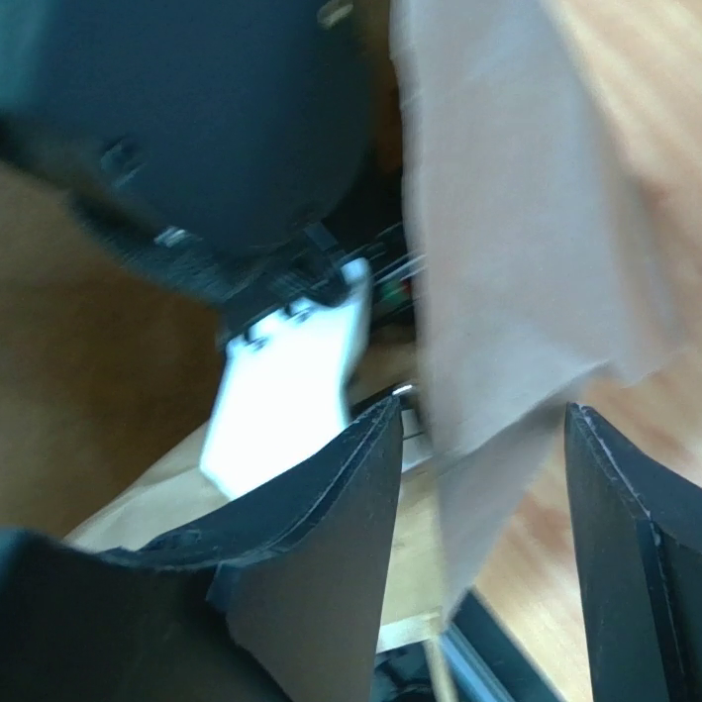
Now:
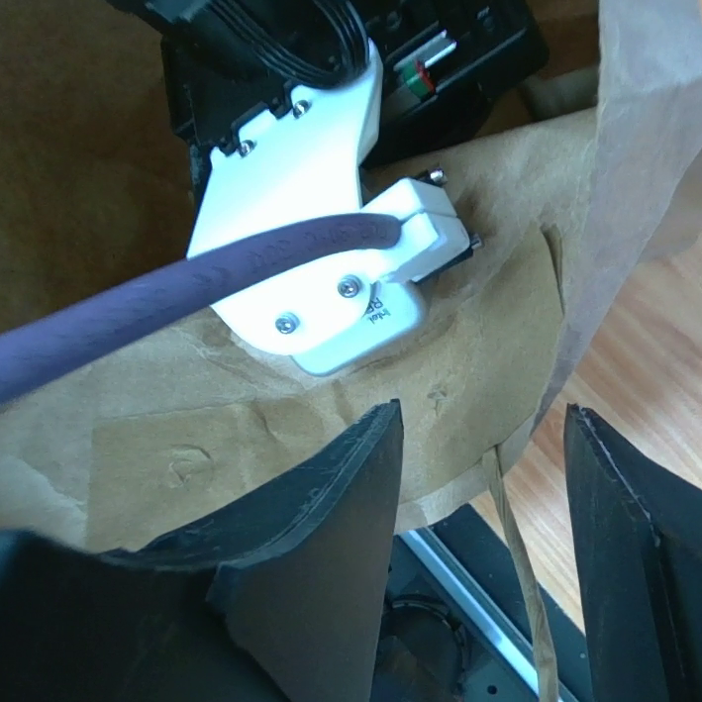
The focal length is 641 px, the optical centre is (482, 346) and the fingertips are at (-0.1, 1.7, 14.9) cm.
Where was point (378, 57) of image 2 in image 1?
[366, 276]
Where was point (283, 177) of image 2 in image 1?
[281, 384]
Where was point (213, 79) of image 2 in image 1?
[235, 285]
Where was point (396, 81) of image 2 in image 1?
[380, 294]
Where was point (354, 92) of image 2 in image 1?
[343, 310]
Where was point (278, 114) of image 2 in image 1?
[285, 316]
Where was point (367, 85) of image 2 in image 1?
[353, 305]
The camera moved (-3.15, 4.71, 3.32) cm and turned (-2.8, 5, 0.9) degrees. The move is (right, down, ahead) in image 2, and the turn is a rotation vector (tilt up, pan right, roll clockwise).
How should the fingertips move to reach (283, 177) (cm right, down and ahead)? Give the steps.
In image 1: (281, 384)
Lens distortion: small
Corrected for the turn = (281, 384) rotated by (2.8, -5, -0.9) degrees = (219, 357)
Disparity in y = 357 - 177 = 180 px
Pixels from centre = 357 - 346 = 11 px
Depth = (focal length * move down - pixels from centre * move ahead) / disparity = (641 * 4.71 - 11 * 3.32) / 180 = (3019.11 - 36.52) / 180 = 2982.59 / 180 = 16.6 cm
Right of the camera = (x - centre x) * depth / focal length = (283 - 482) * 16.6 / 641 = -5.2 cm
Down from the camera = (y - centre y) * depth / focal length = (177 - 346) * 16.6 / 641 = -4.4 cm
Offset = (right, down, depth) - fingertips = (-5.2, -4.4, 16.6) - (-0.1, 1.7, 14.9) = (-5.1, -6.1, 1.7) cm
Is that point where the fingertips would close? no
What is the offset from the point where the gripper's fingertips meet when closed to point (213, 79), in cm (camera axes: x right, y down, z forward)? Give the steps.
In image 1: (235, 285)
Lens distortion: small
Corrected for the turn = (235, 285) rotated by (2.8, -5, -0.9) degrees = (165, 255)
Disparity in y = 255 - 79 = 176 px
Pixels from centre = 255 - 346 = -91 px
Depth = (focal length * move down - pixels from centre * move ahead) / disparity = (641 * 4.71 - (-91) * 3.32) / 176 = (3019.11 - (-302.12)) / 176 = 3321.23 / 176 = 18.9 cm
Right of the camera = (x - centre x) * depth / focal length = (213 - 482) * 18.9 / 641 = -7.9 cm
Down from the camera = (y - centre y) * depth / focal length = (79 - 346) * 18.9 / 641 = -7.9 cm
Offset = (right, down, depth) - fingertips = (-7.9, -7.9, 18.9) - (-0.1, 1.7, 14.9) = (-7.8, -9.6, 4.0) cm
Is that point where the fingertips would close? no
